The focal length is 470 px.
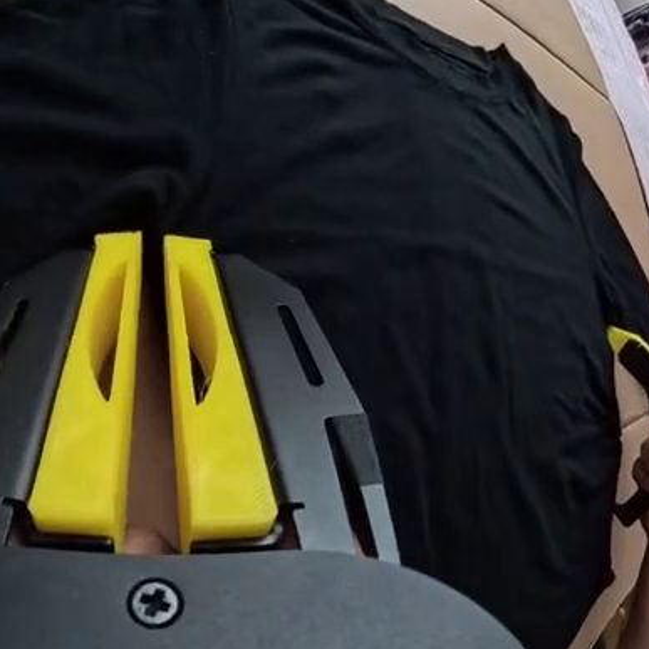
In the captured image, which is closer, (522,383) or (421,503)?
(421,503)

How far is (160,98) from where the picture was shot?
244 millimetres

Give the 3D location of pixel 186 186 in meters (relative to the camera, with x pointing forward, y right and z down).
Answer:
(0.243, -0.072, -0.075)

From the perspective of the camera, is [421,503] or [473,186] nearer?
[421,503]

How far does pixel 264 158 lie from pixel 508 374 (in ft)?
0.964

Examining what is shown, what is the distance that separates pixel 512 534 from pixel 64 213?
1.497ft

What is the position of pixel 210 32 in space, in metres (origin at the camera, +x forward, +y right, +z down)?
(0.273, -0.065, -0.195)

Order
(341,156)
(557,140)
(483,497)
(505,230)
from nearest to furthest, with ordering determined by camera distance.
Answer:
(341,156) < (483,497) < (505,230) < (557,140)

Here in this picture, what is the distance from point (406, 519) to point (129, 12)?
389mm

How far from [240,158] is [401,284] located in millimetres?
150

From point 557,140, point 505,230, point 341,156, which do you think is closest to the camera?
point 341,156

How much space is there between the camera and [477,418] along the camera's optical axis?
0.397m

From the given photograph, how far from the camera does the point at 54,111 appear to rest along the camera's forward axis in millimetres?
200

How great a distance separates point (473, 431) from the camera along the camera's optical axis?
39.2cm

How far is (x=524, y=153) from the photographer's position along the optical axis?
536 millimetres

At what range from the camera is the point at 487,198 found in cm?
45.8

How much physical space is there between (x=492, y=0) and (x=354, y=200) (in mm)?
562

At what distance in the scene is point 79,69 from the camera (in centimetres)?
21.2

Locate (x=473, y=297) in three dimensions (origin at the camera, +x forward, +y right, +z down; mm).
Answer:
(412, 129, -19)

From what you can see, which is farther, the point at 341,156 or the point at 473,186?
the point at 473,186

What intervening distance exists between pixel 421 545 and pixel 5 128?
38.5 centimetres

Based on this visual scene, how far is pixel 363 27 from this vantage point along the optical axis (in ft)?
1.275

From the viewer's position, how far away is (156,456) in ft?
0.740
